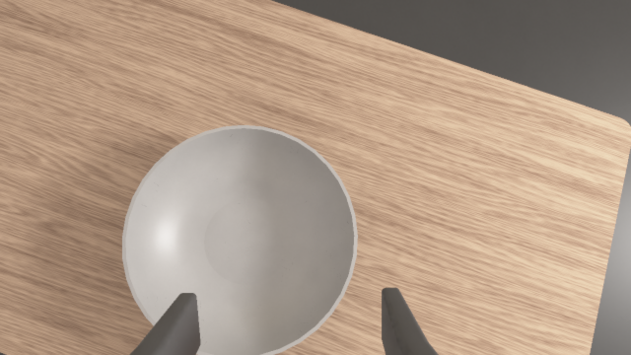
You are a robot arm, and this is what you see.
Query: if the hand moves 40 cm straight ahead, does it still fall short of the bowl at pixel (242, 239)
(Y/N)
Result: N
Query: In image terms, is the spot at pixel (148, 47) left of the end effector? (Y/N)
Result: Y
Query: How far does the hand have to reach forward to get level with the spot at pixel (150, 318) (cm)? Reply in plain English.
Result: Around 20.9 cm to go.
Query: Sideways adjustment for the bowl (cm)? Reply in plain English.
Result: 6.3 cm left to line up with the bowl.
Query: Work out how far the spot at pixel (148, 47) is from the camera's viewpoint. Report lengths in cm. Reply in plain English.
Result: Maybe 46.0 cm.
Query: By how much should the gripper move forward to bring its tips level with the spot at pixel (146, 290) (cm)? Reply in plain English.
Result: 22.8 cm.
